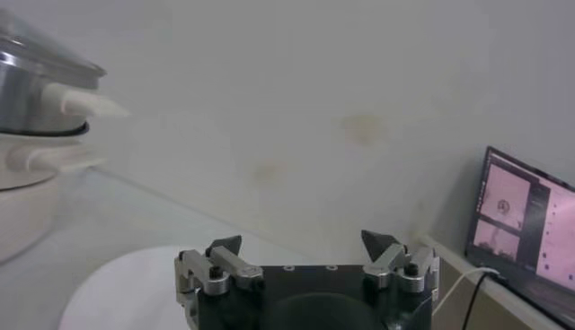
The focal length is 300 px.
Who's farther from the camera here, the steamer seen at (36, 91) or the white plate seen at (117, 288)? The white plate.
The surface at (49, 101) is how far from the camera? (in mm) 255 mm.
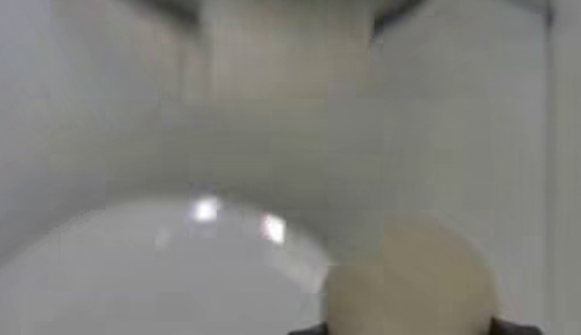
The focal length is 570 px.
Who's farther from the camera here, the surface at (295, 89) or the surface at (519, 174)? The surface at (519, 174).
The surface at (75, 170) is how far from the camera? (in mm) 439 mm.
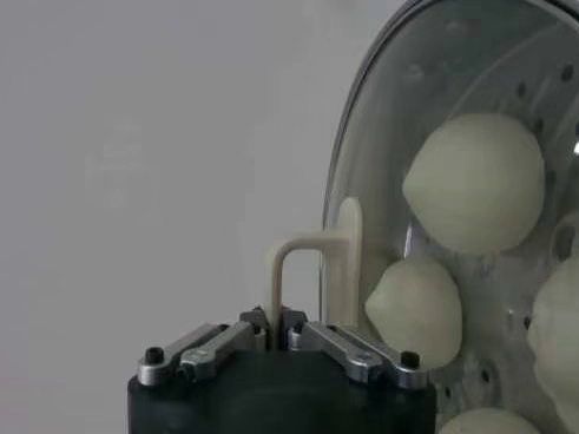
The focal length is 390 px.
Who's farther from the camera here, the baozi seen at (475, 181) or the surface at (64, 304)? The surface at (64, 304).
The surface at (184, 309) is how far from the camera? (in mm) 512 mm.
